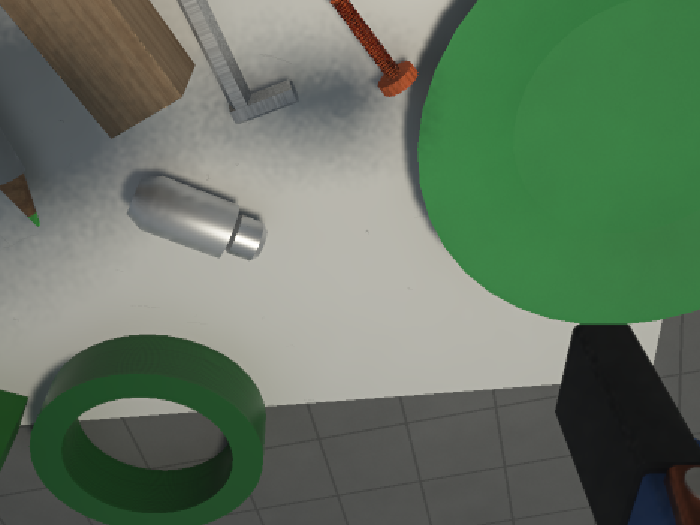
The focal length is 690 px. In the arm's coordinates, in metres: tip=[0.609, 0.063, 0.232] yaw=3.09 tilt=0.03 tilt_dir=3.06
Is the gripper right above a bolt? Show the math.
Bolt: pixel (376, 50)
Spot straight below the gripper: (287, 67)
Offset right in the image: about 0.031 m
Offset up in the image: about 0.010 m
Image right, in the arm's axes = (cos(yaw), sin(yaw)) = (cos(3.09), sin(3.09)) = (-0.999, 0.052)
Image up, in the arm's axes = (-sin(yaw), cos(yaw)) = (-0.052, -0.999)
Move = offset right * image right + offset up * image up = 0.031 * (-0.999, 0.052) + 0.010 * (-0.052, -0.999) = (-0.031, -0.008) m
Goal = tip + move = (0.609, 0.063) + (-0.031, -0.008) = (0.578, 0.055) m
Distance to move = sqrt((-0.031)^2 + (-0.008)^2) = 0.032 m
Lined up (within 0.02 m)? 0.032 >= 0.02, so no
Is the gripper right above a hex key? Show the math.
Hex key: pixel (222, 51)
Spot straight below the gripper: (287, 67)
Offset right in the image: about -0.021 m
Offset up in the image: about 0.009 m
Image right, in the arm's axes = (cos(yaw), sin(yaw)) = (cos(3.09), sin(3.09)) = (-0.999, 0.052)
Image up, in the arm's axes = (-sin(yaw), cos(yaw)) = (-0.052, -0.999)
Move = offset right * image right + offset up * image up = -0.021 * (-0.999, 0.052) + 0.009 * (-0.052, -0.999) = (0.021, -0.010) m
Goal = tip + move = (0.609, 0.063) + (0.021, -0.010) = (0.630, 0.053) m
Distance to move = sqrt(0.021^2 + (-0.010)^2) = 0.023 m
Lined up (within 0.02 m)? 0.023 >= 0.02, so no
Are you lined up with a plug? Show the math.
Plug: pixel (195, 219)
Spot straight below the gripper: (287, 67)
Offset right in the image: about -0.035 m
Offset up in the image: about -0.052 m
Image right, in the arm's axes = (cos(yaw), sin(yaw)) = (cos(3.09), sin(3.09)) = (-0.999, 0.052)
Image up, in the arm's axes = (-sin(yaw), cos(yaw)) = (-0.052, -0.999)
Move = offset right * image right + offset up * image up = -0.035 * (-0.999, 0.052) + (-0.052) * (-0.052, -0.999) = (0.038, 0.050) m
Goal = tip + move = (0.609, 0.063) + (0.038, 0.050) = (0.647, 0.113) m
Distance to move = sqrt(0.038^2 + 0.050^2) = 0.063 m
Lined up (within 0.02 m)? 0.063 >= 0.02, so no
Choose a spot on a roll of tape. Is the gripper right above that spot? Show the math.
Roll of tape: pixel (132, 485)
Spot straight below the gripper: (287, 67)
Offset right in the image: about -0.081 m
Offset up in the image: about -0.210 m
Image right, in the arm's axes = (cos(yaw), sin(yaw)) = (cos(3.09), sin(3.09)) = (-0.999, 0.052)
Image up, in the arm's axes = (-sin(yaw), cos(yaw)) = (-0.052, -0.999)
Move = offset right * image right + offset up * image up = -0.081 * (-0.999, 0.052) + (-0.210) * (-0.052, -0.999) = (0.092, 0.206) m
Goal = tip + move = (0.609, 0.063) + (0.092, 0.206) = (0.701, 0.269) m
Distance to move = sqrt(0.092^2 + 0.206^2) = 0.226 m
Lined up (within 0.02 m)? 0.226 >= 0.02, so no
